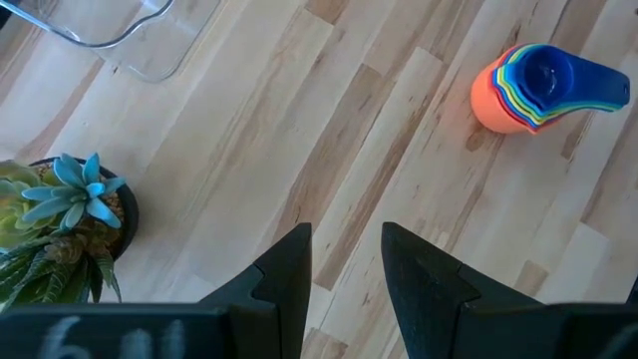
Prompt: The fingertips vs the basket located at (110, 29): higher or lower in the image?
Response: In the image, the fingertips appear lower than the basket located at (110, 29).

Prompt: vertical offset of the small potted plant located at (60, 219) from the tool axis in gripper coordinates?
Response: Go 0.050 meters down.

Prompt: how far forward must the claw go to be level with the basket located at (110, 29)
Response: Something like 0.259 meters.

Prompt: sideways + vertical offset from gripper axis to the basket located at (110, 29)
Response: Move 0.224 meters left and 0.091 meters up.

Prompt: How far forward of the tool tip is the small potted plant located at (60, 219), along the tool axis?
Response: It's 0.113 meters.

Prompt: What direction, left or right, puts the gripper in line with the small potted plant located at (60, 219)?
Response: Left!

